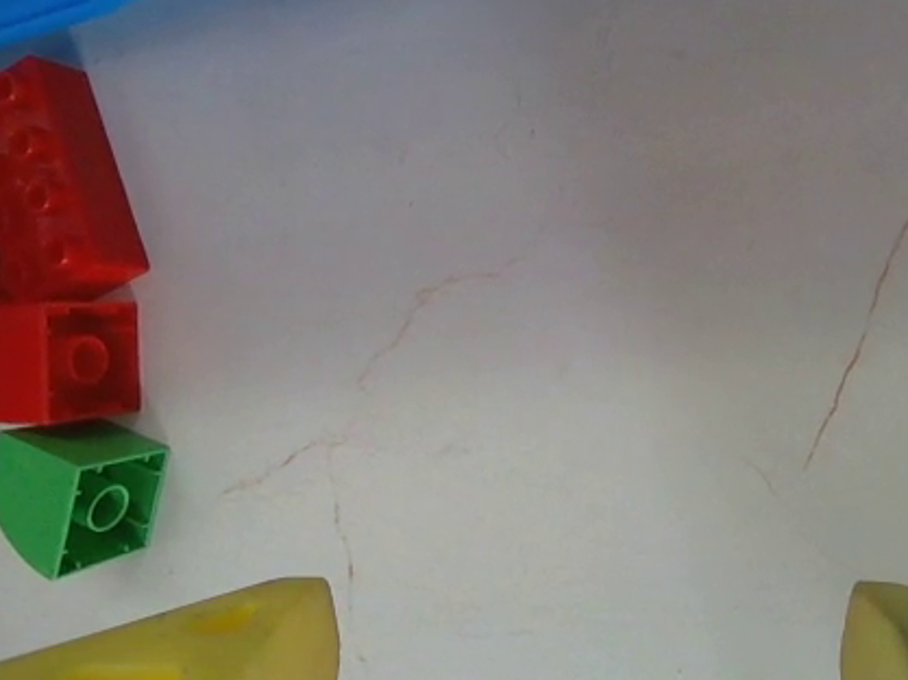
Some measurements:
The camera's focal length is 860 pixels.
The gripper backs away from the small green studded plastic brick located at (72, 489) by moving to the right.
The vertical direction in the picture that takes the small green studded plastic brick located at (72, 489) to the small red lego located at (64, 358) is up.
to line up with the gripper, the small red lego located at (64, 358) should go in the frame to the right.
